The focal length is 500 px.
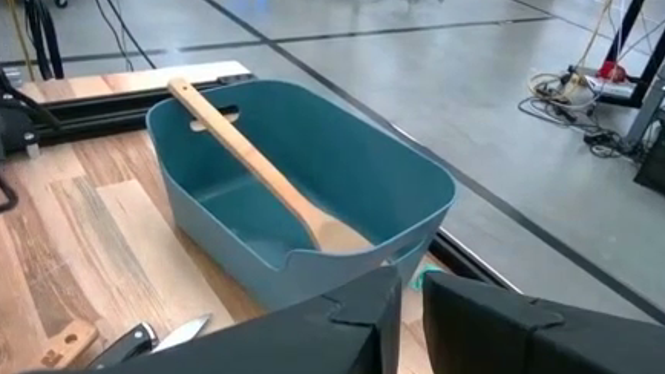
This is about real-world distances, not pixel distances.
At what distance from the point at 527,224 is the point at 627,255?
0.440m

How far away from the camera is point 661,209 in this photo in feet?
7.795

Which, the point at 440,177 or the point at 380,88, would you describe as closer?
the point at 440,177

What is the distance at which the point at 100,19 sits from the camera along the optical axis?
338.7cm

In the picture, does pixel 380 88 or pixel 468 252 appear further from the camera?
pixel 380 88

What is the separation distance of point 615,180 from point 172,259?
2.652 meters

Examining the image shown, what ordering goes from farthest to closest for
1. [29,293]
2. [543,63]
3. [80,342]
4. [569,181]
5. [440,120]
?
[543,63] → [440,120] → [569,181] → [29,293] → [80,342]

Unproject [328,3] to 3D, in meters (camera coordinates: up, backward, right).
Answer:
(1.602, -4.431, -0.022)

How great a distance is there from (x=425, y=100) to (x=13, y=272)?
2796mm

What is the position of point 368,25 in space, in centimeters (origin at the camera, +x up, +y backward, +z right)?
(131.9, -410.2, 30.4)

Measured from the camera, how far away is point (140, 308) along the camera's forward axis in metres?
0.439

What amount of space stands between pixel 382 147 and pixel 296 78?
260.0cm

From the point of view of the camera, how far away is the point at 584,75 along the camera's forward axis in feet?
11.130

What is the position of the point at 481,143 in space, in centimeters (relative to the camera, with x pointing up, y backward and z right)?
(24.0, -269.3, 82.5)

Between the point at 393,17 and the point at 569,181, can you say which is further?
the point at 393,17

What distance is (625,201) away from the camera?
238.9cm

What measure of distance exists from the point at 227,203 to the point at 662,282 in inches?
79.54

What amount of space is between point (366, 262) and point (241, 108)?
0.278m

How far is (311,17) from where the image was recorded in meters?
4.039

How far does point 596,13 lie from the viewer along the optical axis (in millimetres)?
5250

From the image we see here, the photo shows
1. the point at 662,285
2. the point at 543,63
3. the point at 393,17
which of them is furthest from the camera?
the point at 393,17

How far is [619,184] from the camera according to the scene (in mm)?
2527

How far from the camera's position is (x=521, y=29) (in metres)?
4.644
